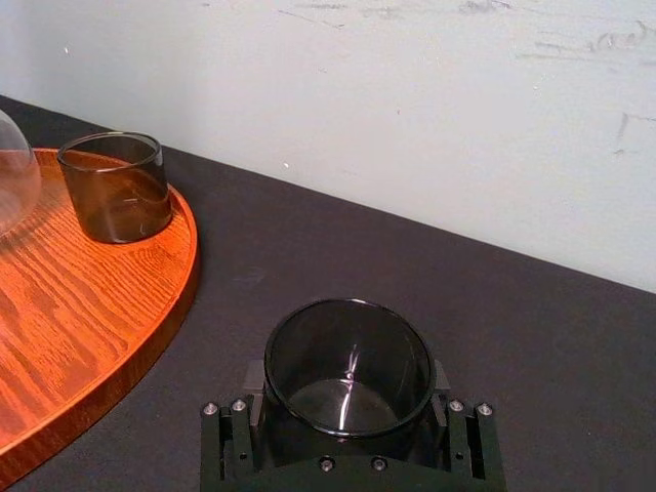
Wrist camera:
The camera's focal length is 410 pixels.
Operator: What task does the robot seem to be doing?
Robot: Moving drinking glasses
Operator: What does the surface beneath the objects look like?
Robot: A flat, dark tabletop
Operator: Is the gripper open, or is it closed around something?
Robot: The gripper is closed around a dark glass.
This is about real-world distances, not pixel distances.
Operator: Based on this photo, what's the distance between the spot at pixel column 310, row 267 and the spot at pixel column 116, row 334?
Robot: roughly 0.132 meters
